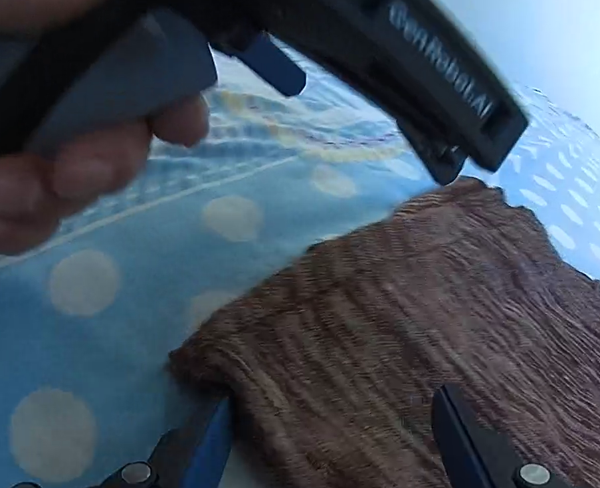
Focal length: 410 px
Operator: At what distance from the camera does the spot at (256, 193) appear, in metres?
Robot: Estimated at 0.179 m.
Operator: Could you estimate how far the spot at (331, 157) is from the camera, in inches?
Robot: Roughly 8.9 in from the viewpoint.
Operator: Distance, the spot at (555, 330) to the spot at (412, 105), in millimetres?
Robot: They're about 146 mm apart.
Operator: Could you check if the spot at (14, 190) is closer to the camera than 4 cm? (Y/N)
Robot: N
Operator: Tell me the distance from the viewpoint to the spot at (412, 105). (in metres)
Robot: It's 0.089 m away.
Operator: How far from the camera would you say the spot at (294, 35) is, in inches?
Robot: 3.4 in, roughly.
